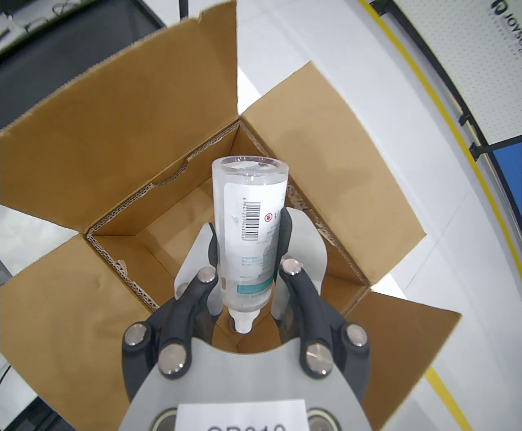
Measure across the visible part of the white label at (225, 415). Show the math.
Physical span ≈ 3.4 cm
Edges: (176, 415), (306, 415)
Span in the image = 306 − 176 = 130 px
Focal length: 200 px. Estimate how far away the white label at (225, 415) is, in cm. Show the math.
Distance = focal length × physical span ÷ span in the image = 200 × 3.4 ÷ 130 = 5.2 cm
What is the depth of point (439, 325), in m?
0.181
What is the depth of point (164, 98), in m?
0.161
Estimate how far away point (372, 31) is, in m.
1.425
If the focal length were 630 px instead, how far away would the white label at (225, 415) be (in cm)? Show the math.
Distance = focal length × physical span ÷ span in the image = 630 × 3.4 ÷ 130 = 16.5 cm
